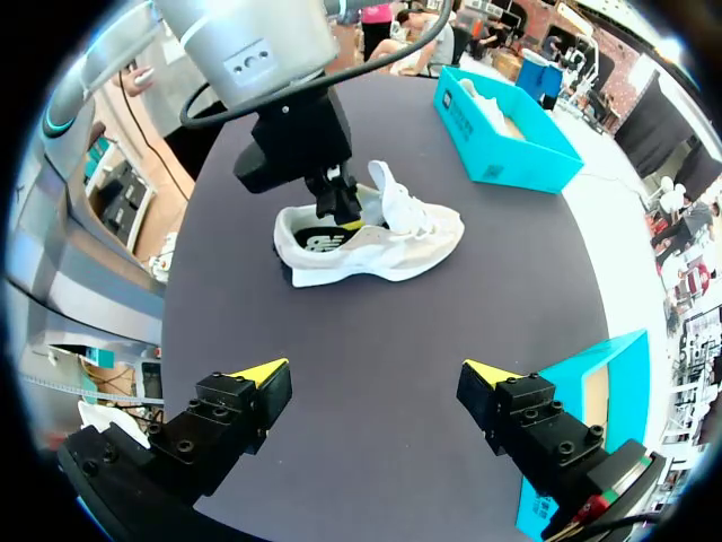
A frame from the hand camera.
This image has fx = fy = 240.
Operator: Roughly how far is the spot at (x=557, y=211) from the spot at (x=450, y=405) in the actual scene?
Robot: Roughly 53.7 cm.
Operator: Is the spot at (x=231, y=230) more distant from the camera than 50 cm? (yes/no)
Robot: No.
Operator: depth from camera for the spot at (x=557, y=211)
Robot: It's 46.9 cm away.
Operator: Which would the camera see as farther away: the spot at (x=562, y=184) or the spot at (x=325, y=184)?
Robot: Looks like the spot at (x=562, y=184).
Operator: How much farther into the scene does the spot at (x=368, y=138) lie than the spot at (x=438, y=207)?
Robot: Approximately 13.8 cm.
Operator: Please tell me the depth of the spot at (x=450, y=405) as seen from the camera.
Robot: Close to 30.9 cm.
